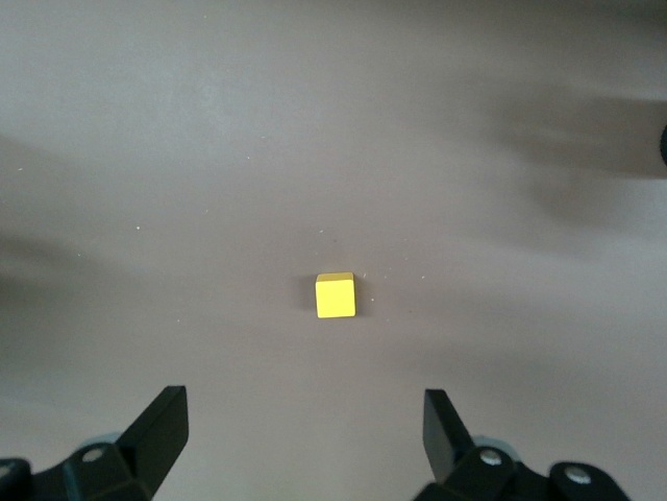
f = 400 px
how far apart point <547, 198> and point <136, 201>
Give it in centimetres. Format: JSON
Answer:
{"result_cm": 57.1}
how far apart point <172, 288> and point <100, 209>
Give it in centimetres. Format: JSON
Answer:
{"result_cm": 15.4}
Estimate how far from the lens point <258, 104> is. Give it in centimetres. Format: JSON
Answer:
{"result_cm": 54.2}
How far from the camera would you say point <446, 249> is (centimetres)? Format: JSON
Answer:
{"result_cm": 55.7}
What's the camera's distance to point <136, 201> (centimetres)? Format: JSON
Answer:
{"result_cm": 57.5}
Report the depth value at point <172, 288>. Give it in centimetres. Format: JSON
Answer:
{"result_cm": 59.2}
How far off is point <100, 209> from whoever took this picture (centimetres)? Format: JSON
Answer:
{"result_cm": 58.0}
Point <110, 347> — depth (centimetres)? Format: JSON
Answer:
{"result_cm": 61.4}
